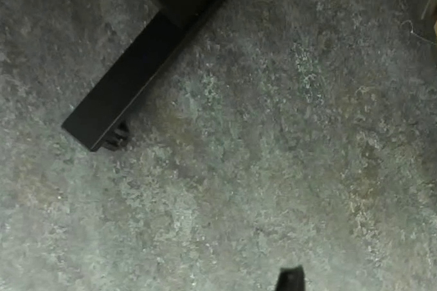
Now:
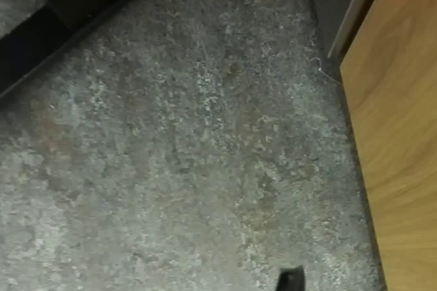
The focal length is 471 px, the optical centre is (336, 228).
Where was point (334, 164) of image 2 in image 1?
[434, 125]
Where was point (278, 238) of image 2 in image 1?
[385, 204]
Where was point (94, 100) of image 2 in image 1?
[207, 92]
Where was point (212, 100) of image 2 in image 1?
[311, 78]
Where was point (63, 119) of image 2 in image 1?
[184, 113]
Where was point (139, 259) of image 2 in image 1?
[261, 234]
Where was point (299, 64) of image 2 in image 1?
[390, 30]
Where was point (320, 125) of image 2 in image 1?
[417, 88]
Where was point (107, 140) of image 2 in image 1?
[222, 127]
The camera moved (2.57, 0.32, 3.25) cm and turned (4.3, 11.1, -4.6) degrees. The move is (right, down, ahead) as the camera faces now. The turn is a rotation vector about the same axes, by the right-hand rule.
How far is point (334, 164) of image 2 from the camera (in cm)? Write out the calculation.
Same point in image 1: (434, 125)
Lens distortion: small
Corrected for the turn = (434, 125) rotated by (-4.3, -11.1, 4.6) degrees = (347, 168)
Parallax in x = 347 - 334 = 13 px
Pixels from centre = 347 - 336 = 11 px
Depth = (focal length × move right - pixels from centre × move ahead) / parallax = (471 × 2.57 - 11 × 3.25) / 13 = (1210.47 - 35.75) / 13 = 1174.72 / 13 = 90.4 cm
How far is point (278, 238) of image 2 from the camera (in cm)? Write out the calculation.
Same point in image 1: (385, 204)
Lens distortion: small
Corrected for the turn = (385, 204) rotated by (-4.3, -11.1, 4.6) degrees = (294, 240)
Parallax in x = 294 - 278 = 16 px
Pixels from centre = 294 - 336 = -42 px
Depth = (focal length × move right - pixels from centre × move ahead) / parallax = (471 × 2.57 - (-42) × 3.25) / 16 = (1210.47 - (-136.5)) / 16 = 1346.97 / 16 = 84.2 cm
